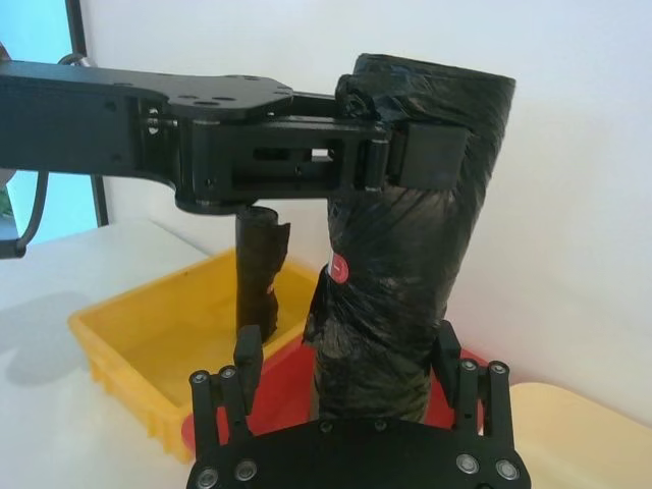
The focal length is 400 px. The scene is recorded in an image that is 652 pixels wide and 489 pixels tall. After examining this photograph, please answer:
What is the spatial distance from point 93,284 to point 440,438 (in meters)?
0.559

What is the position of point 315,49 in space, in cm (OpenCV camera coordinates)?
(-1.4, -21.5, 43.8)

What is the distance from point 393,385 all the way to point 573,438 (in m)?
0.313

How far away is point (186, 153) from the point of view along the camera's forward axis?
4.46 inches

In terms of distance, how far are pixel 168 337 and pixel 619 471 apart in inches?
18.37

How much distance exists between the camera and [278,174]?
12.4 centimetres

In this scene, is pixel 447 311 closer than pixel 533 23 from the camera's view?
No

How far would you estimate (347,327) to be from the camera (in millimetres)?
148

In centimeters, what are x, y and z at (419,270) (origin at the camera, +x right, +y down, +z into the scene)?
(3.0, 0.9, 13.4)

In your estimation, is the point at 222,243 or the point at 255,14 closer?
the point at 255,14

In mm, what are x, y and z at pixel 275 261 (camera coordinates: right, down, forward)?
(-55, 17, 419)

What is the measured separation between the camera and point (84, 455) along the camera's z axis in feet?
1.100

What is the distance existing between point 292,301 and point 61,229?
2.381 ft

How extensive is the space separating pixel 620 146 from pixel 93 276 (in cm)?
61.4

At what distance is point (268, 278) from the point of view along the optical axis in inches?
16.92

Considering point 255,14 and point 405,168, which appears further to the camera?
point 255,14

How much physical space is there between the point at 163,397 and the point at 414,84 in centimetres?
30.6

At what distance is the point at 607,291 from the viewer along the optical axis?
33.6 cm

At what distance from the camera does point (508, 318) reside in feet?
1.309

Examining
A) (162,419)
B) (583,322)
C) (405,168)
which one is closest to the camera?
(405,168)

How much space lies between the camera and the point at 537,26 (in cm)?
31.3

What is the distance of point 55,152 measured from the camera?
0.128 meters

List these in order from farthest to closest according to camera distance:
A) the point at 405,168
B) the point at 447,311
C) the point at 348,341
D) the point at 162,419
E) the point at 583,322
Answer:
the point at 447,311
the point at 583,322
the point at 162,419
the point at 348,341
the point at 405,168
